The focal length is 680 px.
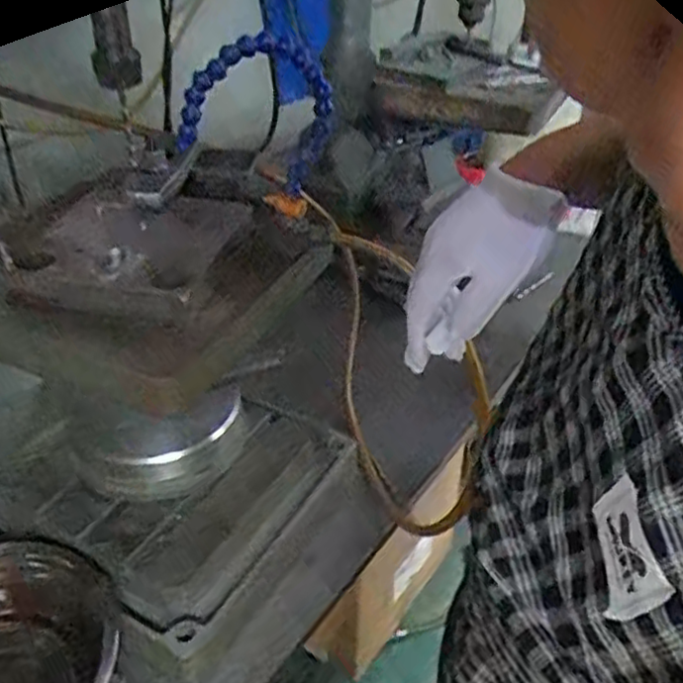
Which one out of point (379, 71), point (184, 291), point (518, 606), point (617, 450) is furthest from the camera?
point (379, 71)

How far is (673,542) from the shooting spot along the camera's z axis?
21.5 cm

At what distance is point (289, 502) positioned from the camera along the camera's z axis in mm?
702

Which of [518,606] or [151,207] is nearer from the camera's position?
[518,606]

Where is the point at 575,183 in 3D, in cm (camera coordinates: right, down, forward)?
(15.3, -10.3, 44.5)

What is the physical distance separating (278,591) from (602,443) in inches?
18.16

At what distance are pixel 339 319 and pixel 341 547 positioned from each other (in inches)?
11.45

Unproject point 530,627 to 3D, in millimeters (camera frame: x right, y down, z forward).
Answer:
(99, 150, 358)

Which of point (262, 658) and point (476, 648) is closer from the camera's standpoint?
point (476, 648)

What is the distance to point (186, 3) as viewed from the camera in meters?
1.11

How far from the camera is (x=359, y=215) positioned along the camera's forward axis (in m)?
1.11

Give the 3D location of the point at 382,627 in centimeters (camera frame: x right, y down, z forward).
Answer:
(6.7, 46.6, 111.0)

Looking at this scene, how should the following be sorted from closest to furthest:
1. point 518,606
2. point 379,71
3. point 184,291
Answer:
point 518,606
point 184,291
point 379,71

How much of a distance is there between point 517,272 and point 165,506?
413mm

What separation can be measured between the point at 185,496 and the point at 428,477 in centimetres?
29.0

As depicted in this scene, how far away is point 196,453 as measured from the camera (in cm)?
66.5

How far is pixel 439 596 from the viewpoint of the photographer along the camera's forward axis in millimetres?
1410

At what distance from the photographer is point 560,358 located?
0.36 metres

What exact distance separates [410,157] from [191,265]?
2.219 feet

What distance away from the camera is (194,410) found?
65.8cm

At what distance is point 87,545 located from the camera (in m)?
0.63

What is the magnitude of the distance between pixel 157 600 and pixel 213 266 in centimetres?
30.6

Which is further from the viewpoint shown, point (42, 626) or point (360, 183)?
point (360, 183)
